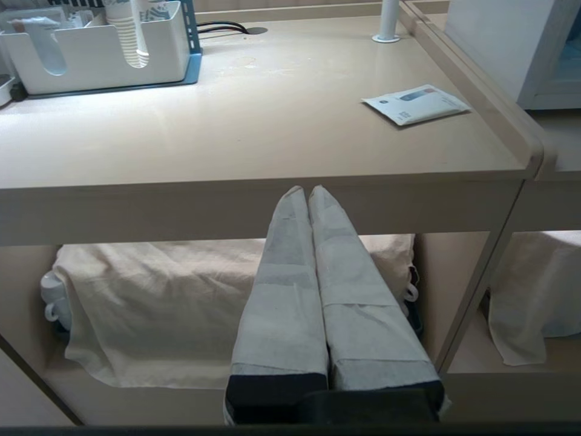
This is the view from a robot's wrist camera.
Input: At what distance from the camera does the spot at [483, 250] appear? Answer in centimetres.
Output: roughly 56.9 cm
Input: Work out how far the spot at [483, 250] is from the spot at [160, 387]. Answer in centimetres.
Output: roughly 66.6 cm
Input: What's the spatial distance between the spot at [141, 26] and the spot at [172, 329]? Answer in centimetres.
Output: roughly 56.9 cm
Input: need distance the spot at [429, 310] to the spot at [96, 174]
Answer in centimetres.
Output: roughly 63.9 cm
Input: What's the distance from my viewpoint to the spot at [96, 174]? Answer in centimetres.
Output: roughly 48.4 cm
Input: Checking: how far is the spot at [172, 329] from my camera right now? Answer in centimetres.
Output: roughly 80.7 cm
